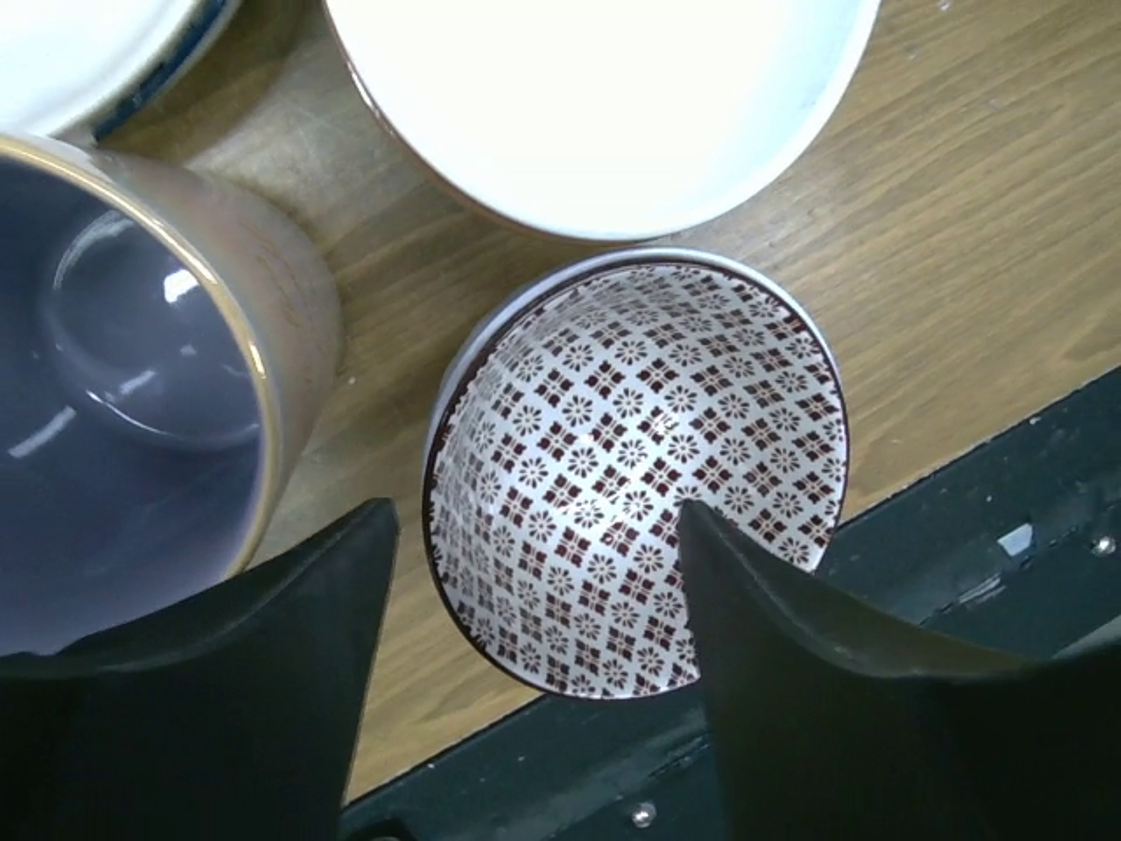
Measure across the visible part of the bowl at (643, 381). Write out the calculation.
Real size: about 11.4 cm
Opposite edges: (458, 625), (797, 305)
Apparent size = sqrt((797 - 458)^2 + (625 - 305)^2) = 466 px
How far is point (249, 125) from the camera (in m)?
0.195
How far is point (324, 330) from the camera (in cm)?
16.5
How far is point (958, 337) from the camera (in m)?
0.265
